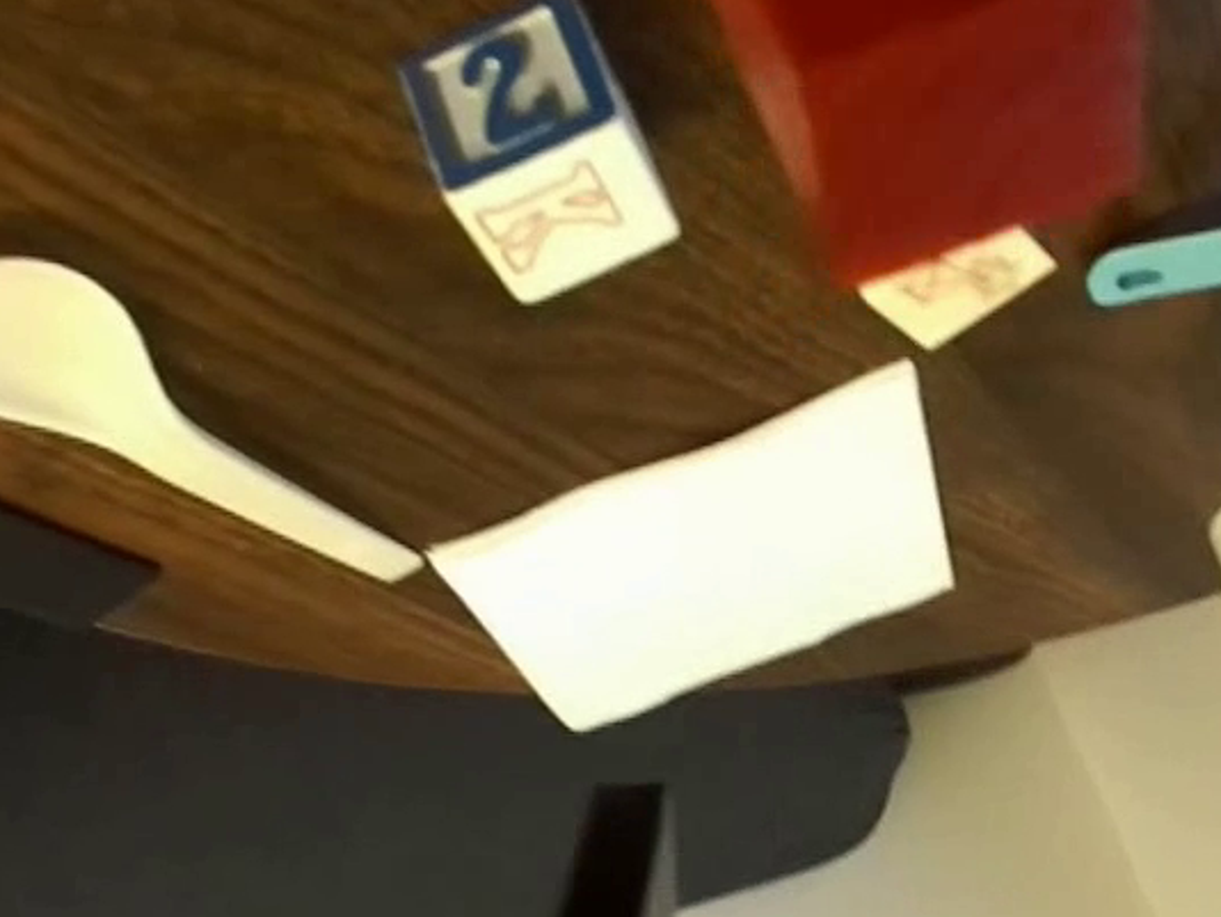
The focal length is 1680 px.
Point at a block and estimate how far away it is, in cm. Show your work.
Pixel: (545, 170)
Edges: (477, 25), (593, 276)
Span in pixels = √((593 − 477)² + (276 − 25)²) = 277 px
Actual span ≈ 4.2 cm
Depth = focal length × actual span ÷ span in pixels = 1680 × 4.2 ÷ 277 = 25.5 cm
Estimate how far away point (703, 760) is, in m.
1.53
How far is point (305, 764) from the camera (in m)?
1.36
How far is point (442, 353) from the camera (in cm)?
33.3
